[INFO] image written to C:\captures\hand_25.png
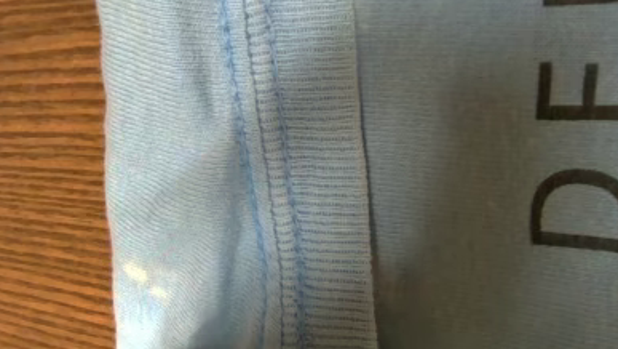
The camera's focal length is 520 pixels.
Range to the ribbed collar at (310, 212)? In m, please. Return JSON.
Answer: {"answer_m": 0.089}
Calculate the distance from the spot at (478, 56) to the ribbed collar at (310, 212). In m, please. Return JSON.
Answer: {"answer_m": 0.036}
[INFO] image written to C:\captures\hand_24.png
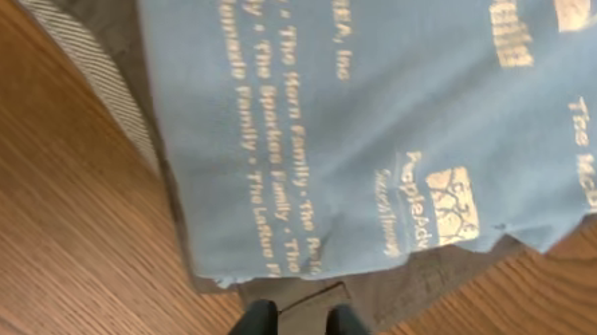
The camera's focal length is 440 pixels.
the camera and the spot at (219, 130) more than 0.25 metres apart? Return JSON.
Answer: {"answer": false}
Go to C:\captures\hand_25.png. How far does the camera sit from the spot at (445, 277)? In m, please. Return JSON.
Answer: {"answer_m": 0.086}
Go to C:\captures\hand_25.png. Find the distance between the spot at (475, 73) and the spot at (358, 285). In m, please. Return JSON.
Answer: {"answer_m": 0.039}
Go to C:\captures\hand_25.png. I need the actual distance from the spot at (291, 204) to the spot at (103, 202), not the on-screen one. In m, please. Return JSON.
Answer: {"answer_m": 0.050}
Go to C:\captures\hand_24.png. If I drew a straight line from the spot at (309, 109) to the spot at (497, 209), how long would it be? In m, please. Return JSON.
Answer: {"answer_m": 0.085}
